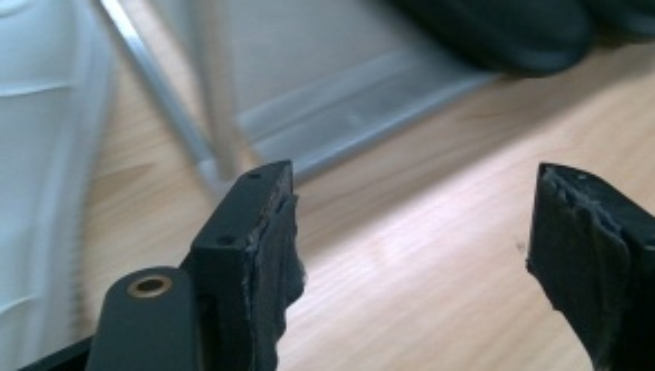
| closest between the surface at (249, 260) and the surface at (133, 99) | the surface at (249, 260) |
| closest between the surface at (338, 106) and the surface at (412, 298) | the surface at (412, 298) |
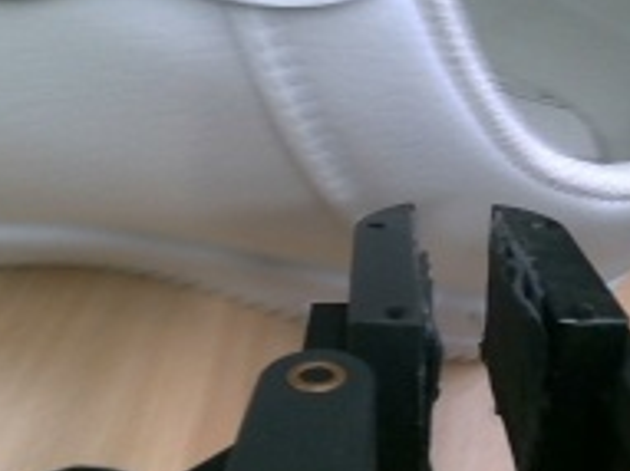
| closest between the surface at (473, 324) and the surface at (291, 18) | the surface at (291, 18) |
